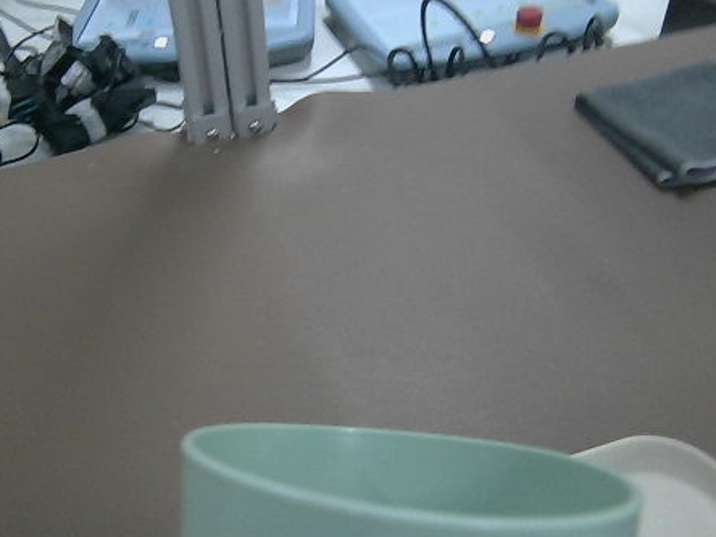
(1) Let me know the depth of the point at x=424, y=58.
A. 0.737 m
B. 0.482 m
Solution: A. 0.737 m
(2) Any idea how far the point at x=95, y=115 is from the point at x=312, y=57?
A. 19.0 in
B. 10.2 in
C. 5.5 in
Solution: B. 10.2 in
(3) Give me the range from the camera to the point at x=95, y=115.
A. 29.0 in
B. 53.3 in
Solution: A. 29.0 in
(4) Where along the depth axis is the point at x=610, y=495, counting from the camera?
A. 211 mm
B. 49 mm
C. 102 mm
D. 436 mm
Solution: A. 211 mm
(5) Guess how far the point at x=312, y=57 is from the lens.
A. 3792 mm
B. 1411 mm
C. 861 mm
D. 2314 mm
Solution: C. 861 mm
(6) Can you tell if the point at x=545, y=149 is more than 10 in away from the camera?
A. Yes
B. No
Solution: A. Yes
